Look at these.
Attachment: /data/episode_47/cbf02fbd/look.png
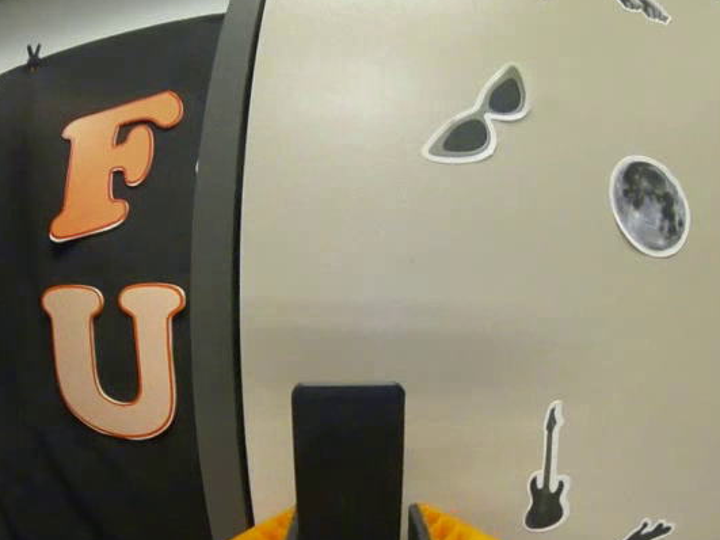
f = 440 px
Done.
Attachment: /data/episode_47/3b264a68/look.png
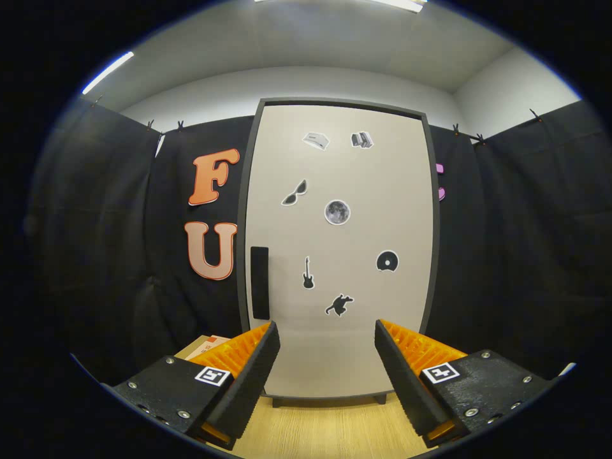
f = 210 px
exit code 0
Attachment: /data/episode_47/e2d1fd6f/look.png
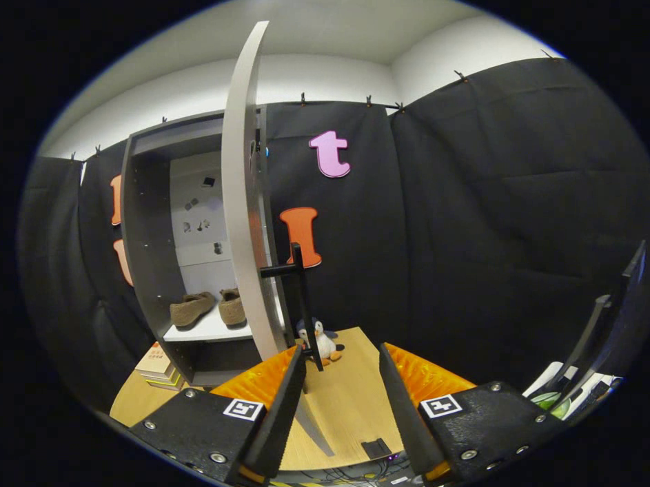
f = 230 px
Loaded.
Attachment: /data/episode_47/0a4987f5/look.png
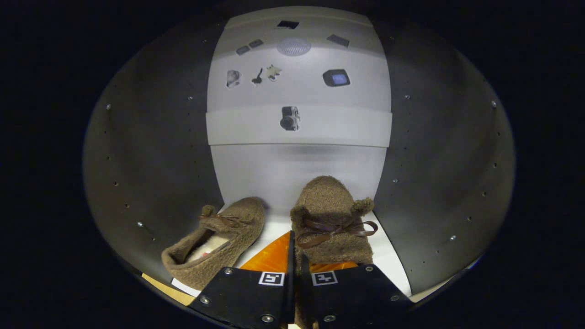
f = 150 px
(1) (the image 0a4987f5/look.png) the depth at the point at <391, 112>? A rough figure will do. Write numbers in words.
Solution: two hundred eight millimetres
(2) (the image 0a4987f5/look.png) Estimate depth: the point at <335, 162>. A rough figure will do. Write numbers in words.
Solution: two hundred fifty millimetres
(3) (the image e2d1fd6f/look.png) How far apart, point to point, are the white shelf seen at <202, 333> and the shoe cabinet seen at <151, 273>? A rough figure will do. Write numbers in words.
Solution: two hundred twenty-six millimetres
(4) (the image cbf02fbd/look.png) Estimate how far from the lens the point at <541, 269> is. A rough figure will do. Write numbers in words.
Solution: one hundred fifty millimetres
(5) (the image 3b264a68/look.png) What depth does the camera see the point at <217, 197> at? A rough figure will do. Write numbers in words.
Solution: one thousand one millimetres
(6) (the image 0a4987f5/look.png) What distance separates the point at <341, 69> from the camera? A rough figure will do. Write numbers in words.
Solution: one hundred ninety-one millimetres
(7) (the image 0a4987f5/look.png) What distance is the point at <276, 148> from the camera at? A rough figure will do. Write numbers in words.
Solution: two hundred forty-five millimetres
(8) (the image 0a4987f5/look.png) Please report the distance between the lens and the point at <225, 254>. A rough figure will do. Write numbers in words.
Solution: one hundred twenty-eight millimetres
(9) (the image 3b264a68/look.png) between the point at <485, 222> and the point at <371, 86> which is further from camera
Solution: the point at <371, 86>
